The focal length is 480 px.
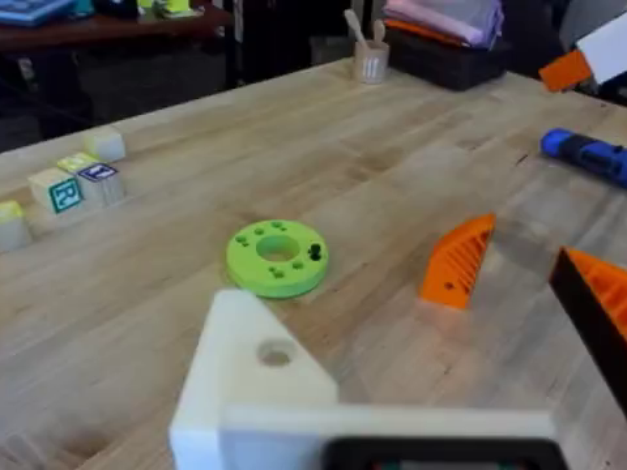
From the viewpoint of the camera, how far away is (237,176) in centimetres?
54.1

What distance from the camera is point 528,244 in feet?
1.557

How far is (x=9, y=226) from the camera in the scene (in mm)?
409

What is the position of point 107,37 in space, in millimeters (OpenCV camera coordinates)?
(-560, -540, 1332)

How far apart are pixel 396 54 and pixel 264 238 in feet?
1.810

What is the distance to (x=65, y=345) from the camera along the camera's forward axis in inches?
13.55

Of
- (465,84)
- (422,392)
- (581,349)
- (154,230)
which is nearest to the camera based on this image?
(422,392)

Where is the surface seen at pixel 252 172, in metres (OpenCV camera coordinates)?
(-0.069, -0.071, 0.551)

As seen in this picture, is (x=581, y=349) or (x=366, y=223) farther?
(x=366, y=223)

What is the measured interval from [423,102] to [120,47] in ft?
9.665

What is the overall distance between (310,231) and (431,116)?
14.92 inches

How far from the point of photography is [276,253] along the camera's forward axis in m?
0.431

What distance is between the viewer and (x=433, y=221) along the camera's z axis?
0.497 meters

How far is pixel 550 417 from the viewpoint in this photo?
12.54 inches

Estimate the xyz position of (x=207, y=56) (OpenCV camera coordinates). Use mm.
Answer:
(-688, -1159, 3144)

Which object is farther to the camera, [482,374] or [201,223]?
[201,223]

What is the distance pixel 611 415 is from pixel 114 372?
345 mm

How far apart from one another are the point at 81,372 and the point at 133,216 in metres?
0.183

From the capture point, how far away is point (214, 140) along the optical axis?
0.609 metres

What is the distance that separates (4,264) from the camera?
0.408 metres

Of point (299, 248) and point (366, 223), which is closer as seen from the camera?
point (299, 248)

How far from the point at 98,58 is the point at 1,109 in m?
0.789

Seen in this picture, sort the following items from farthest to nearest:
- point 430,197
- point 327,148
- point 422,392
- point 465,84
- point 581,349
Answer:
1. point 465,84
2. point 327,148
3. point 430,197
4. point 581,349
5. point 422,392
